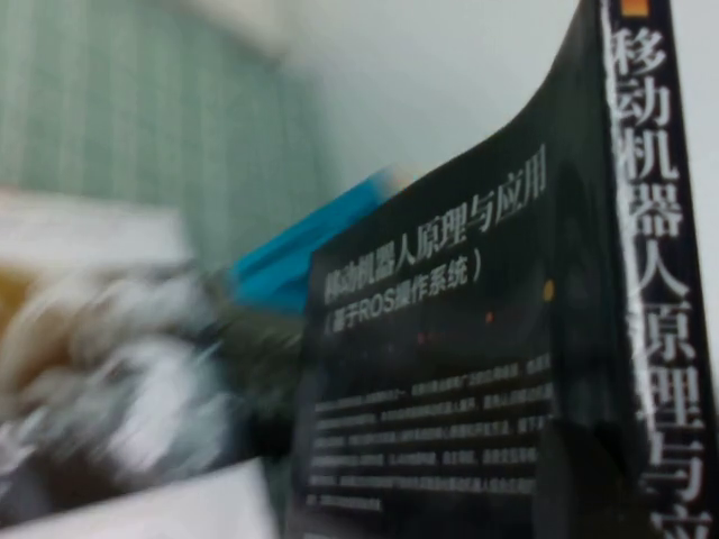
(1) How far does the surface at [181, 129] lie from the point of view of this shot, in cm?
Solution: 60.6 centimeters
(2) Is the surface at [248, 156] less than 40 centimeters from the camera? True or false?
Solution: False
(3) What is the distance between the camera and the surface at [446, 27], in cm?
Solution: 68.8 centimeters
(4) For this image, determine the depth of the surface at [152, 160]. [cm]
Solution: 56.3 centimeters
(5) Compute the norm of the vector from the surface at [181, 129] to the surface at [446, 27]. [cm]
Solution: 28.7 centimeters
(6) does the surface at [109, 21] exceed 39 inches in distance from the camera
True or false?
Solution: False
